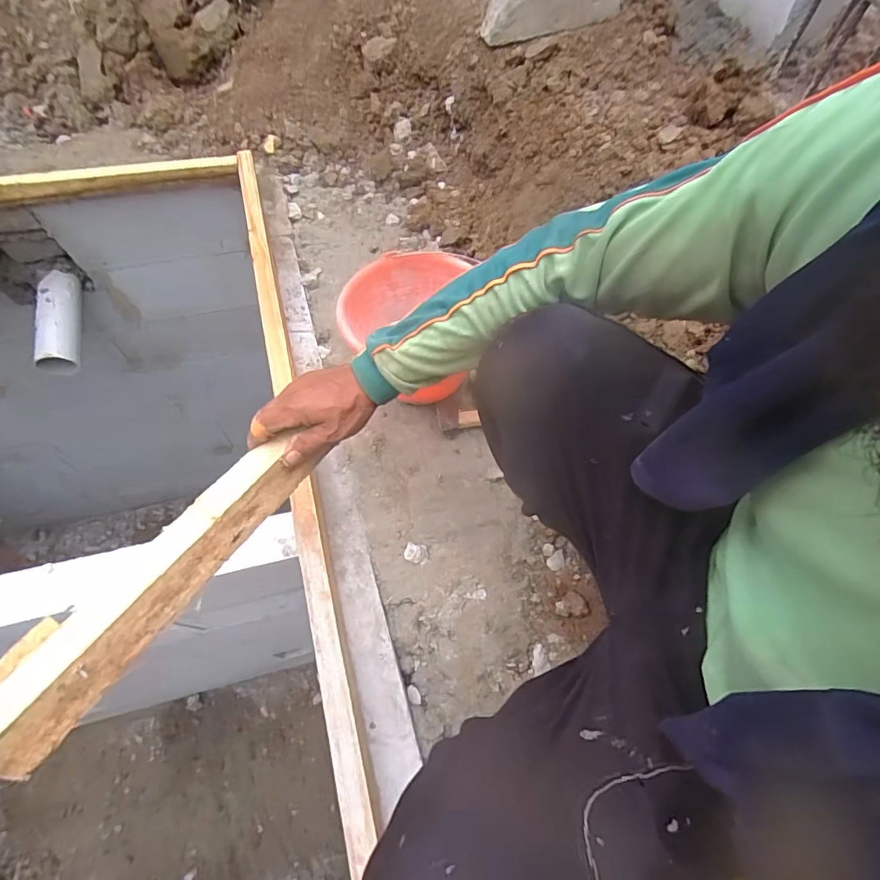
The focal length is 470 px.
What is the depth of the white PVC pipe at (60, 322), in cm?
116.0
